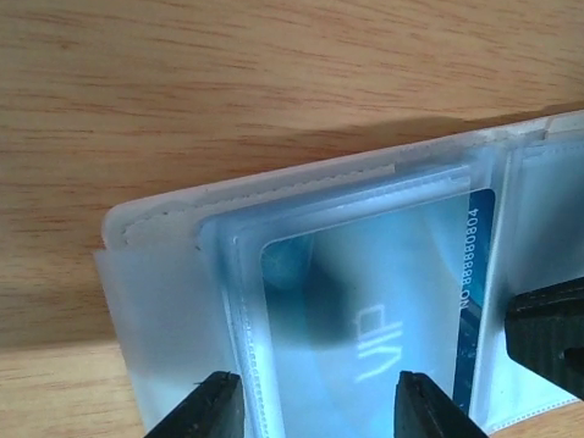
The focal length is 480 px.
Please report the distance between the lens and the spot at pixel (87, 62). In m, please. 0.080 metres
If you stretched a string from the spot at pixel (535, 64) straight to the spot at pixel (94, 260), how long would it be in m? 0.104 metres
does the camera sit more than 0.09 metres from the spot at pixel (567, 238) yes
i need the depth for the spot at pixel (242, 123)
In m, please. 0.092 metres
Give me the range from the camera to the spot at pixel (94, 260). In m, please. 0.093 metres
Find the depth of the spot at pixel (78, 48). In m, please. 0.078 metres
